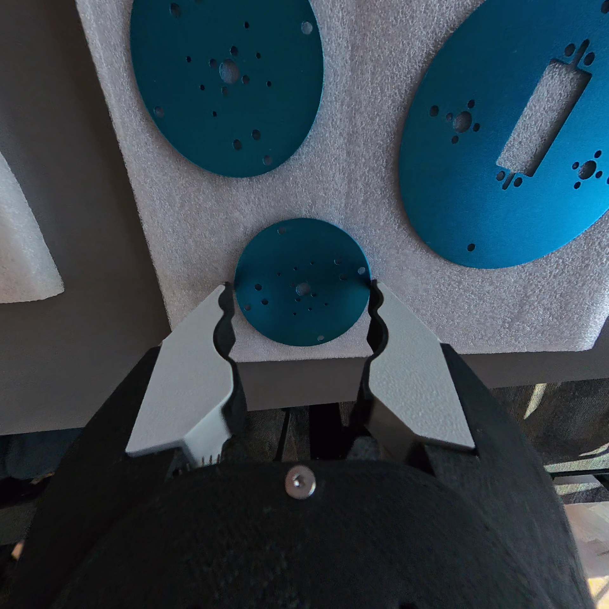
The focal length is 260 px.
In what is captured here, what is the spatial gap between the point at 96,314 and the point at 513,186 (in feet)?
0.814

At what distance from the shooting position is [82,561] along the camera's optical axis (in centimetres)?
4.2

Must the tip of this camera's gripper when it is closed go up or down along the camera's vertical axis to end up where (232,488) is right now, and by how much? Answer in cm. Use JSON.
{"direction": "down", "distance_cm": 4.9}

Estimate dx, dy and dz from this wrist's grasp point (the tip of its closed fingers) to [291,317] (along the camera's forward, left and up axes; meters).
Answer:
(0.004, 0.007, -0.021)

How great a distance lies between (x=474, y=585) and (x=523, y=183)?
0.162m

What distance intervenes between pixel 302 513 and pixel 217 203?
13.2 centimetres

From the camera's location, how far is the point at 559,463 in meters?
1.329

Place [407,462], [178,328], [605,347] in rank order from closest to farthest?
[407,462]
[178,328]
[605,347]

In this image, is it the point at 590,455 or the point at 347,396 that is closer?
the point at 347,396

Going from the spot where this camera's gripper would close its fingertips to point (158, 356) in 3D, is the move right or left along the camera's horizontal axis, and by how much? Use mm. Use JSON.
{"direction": "left", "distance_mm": 47}

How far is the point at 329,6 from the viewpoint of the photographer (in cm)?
10.2

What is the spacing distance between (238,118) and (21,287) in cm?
14.8

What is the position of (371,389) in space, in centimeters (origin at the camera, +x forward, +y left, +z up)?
(7.3, -1.9, -2.4)

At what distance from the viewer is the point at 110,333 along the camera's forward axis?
0.166 metres

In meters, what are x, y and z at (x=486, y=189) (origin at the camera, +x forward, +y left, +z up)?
(0.130, -0.093, 0.059)

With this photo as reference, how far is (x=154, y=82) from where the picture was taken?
11.0 centimetres

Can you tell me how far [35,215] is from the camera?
135 mm

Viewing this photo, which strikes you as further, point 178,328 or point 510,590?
point 178,328

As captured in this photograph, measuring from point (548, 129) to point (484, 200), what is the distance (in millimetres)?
38

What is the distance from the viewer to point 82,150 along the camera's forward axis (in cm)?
12.3

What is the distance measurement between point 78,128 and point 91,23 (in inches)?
1.59

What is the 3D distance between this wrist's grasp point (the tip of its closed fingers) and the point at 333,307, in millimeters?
24

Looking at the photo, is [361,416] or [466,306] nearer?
[361,416]

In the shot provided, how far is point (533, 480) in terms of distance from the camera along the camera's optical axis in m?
0.054

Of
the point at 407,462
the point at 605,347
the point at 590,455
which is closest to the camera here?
the point at 407,462

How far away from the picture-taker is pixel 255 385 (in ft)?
0.606

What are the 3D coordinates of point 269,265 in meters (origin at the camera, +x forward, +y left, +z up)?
(0.143, 0.020, 0.022)
